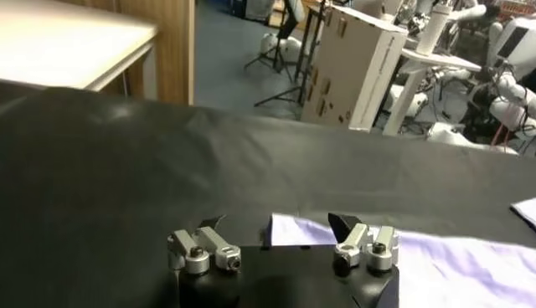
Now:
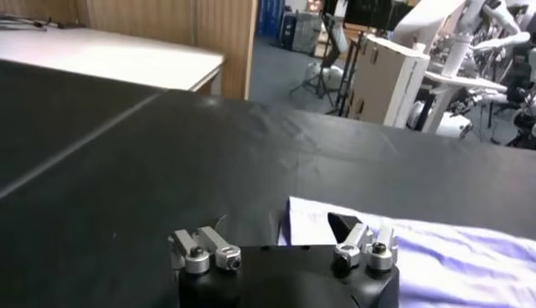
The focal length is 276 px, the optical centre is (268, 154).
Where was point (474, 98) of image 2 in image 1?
[436, 74]
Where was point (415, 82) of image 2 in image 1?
[391, 61]
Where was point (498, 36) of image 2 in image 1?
[453, 8]
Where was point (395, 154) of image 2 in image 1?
[418, 192]
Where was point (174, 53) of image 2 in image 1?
[79, 23]
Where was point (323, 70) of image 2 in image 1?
[280, 42]
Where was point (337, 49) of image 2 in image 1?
[294, 18]
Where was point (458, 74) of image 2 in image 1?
[433, 52]
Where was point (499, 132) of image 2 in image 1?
[449, 105]
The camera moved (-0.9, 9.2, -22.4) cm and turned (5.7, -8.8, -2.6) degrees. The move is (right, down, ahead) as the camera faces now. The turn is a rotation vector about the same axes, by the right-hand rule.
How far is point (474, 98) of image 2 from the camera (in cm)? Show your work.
Same point in image 1: (436, 74)
Lens distortion: small
With the camera's turn undone = (436, 74) rotated by (-5.7, 8.8, 2.6) degrees = (499, 105)
Parallax in x = 499 - 474 = 25 px
Pixels from centre = 499 - 268 = 231 px
Depth = (focal length * move right - pixels from centre * move ahead) / parallax = (276 * (-0.9) - 231 * (-22.4)) / 25 = (-248.4 - (-5174.4)) / 25 = 4926 / 25 = 197.0 cm
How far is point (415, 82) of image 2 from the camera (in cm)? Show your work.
Same point in image 1: (391, 61)
Lens distortion: small
With the camera's turn undone = (391, 61) rotated by (-5.7, 8.8, 2.6) degrees = (445, 91)
Parallax in x = 445 - 415 = 30 px
Pixels from centre = 445 - 268 = 177 px
Depth = (focal length * move right - pixels from centre * move ahead) / parallax = (276 * (-0.9) - 177 * (-22.4)) / 30 = (-248.4 - (-3964.8)) / 30 = 3716.4 / 30 = 123.9 cm
